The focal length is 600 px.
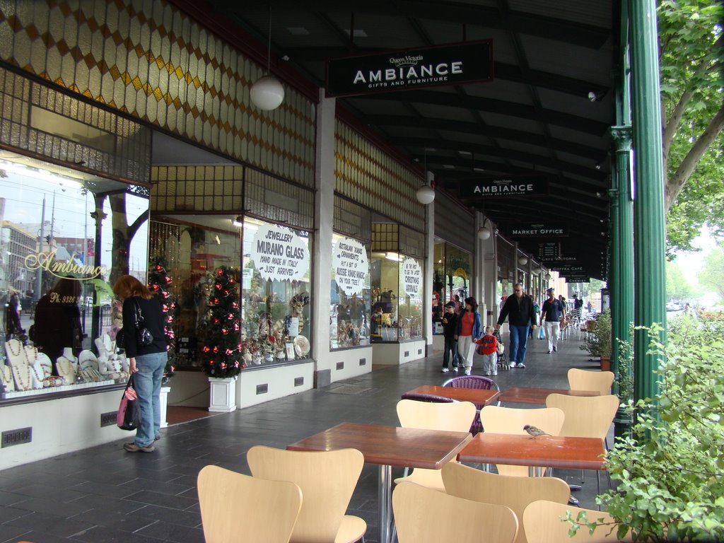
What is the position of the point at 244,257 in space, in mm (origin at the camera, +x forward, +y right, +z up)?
(8609, -1687, 208)

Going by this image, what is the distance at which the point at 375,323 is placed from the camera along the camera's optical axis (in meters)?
14.1

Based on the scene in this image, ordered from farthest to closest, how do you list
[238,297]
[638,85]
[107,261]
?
[238,297], [107,261], [638,85]

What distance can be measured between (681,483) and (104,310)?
5.79m

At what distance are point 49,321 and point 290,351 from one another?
4468 millimetres

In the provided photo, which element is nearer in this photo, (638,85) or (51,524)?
(638,85)

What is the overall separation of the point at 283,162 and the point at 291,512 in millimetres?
7666

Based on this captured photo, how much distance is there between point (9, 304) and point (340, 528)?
3830 mm

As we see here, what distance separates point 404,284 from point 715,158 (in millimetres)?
7057

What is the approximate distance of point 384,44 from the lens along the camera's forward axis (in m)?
8.97

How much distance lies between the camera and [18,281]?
5.34m

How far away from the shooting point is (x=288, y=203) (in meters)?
9.62

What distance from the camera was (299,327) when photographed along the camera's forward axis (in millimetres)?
9953

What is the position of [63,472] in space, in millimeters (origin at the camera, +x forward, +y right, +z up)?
(5094, -2527, -1706)

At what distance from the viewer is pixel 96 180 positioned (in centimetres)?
616

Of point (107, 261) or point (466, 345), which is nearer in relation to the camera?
point (107, 261)

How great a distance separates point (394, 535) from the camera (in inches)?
146

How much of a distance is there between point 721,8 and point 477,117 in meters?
10.4

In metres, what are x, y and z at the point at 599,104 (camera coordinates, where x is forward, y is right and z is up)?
(9.76, 3.87, 2.71)

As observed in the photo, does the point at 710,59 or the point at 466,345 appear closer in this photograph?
the point at 710,59

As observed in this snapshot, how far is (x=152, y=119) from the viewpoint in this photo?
266 inches

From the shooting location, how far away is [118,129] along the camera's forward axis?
6332mm

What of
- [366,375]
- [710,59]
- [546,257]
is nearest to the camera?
[710,59]
